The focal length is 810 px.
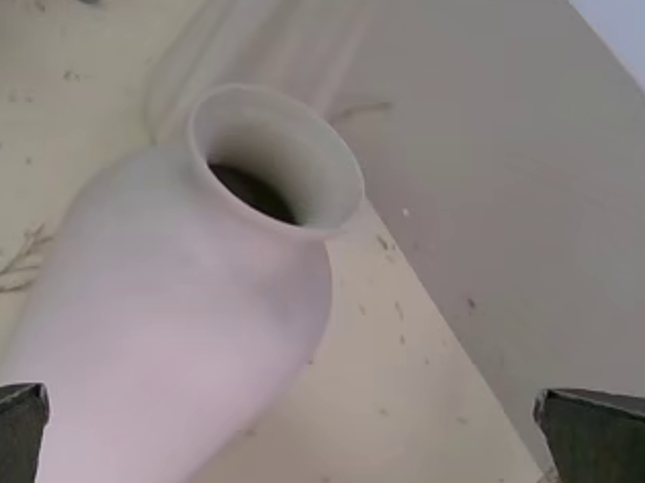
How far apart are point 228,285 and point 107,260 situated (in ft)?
0.108

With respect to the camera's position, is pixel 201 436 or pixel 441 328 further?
pixel 441 328

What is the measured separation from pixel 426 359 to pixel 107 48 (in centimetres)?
22.5

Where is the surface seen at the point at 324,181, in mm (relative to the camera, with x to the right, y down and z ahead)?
(0, -15, 209)

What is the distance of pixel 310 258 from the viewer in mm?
202

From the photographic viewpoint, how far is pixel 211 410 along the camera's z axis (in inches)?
8.19

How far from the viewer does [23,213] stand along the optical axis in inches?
12.58

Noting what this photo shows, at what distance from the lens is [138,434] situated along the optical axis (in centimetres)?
21.6

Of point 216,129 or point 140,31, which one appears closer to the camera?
point 216,129

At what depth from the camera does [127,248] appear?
0.194m

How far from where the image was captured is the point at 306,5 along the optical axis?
1.076ft

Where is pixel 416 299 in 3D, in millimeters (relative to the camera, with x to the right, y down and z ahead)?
(48, 31, 429)

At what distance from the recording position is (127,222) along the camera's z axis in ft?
0.643

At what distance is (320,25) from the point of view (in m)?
0.336

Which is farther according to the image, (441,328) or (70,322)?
(441,328)

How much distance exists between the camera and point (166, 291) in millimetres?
191

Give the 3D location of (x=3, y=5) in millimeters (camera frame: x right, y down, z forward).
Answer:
(-155, -115, 392)

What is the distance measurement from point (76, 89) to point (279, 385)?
0.229 metres

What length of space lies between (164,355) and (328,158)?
0.065 m

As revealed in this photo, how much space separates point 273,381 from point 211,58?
0.587ft

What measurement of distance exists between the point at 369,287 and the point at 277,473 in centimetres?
13.2
